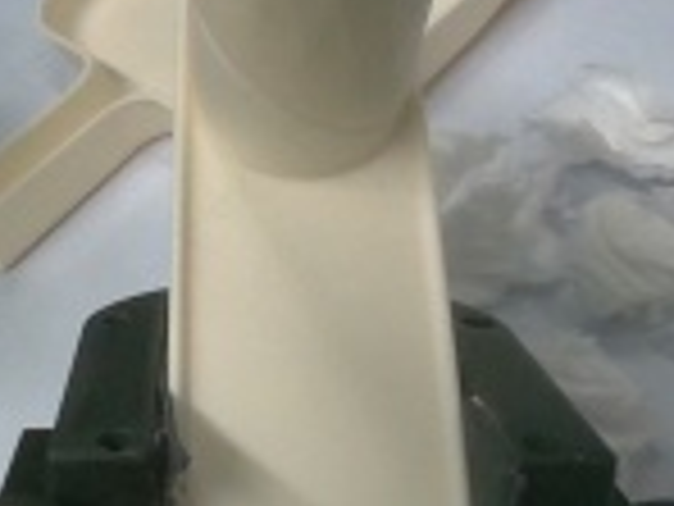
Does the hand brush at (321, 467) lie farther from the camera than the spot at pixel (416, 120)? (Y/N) N
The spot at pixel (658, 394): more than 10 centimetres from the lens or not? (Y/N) Y
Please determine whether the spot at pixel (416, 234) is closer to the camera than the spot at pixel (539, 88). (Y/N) Y
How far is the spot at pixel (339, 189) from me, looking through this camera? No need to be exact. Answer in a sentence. Along the camera's viewing axis, the spot at pixel (339, 189) is 10 centimetres out.
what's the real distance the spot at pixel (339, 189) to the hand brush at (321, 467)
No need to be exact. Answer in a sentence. The straight-line distance between the spot at pixel (339, 189) and the hand brush at (321, 467) is 3 centimetres.
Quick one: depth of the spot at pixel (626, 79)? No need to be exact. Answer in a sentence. Looking through the camera, the spot at pixel (626, 79) is about 25 centimetres away.
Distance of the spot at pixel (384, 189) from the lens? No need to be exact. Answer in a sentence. The depth of the spot at pixel (384, 189) is 10 centimetres.
